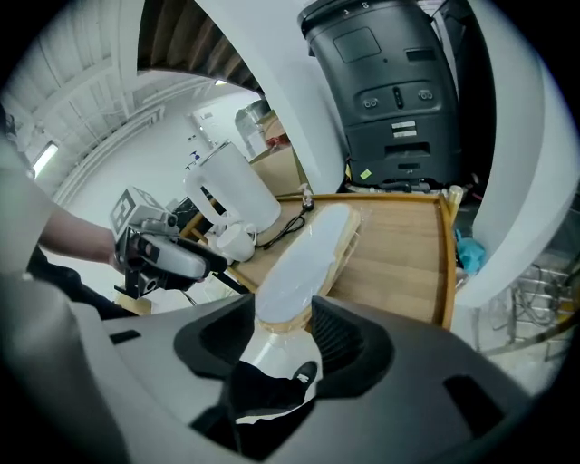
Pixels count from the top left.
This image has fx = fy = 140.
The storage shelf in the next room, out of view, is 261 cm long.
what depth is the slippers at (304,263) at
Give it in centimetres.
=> 21.5
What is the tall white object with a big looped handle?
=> A kettle or jug
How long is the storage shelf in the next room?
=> 261 cm
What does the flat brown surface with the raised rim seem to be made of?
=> Wood, or a wood-look material
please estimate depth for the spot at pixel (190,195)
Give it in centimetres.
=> 27.5
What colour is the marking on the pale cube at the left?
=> Black
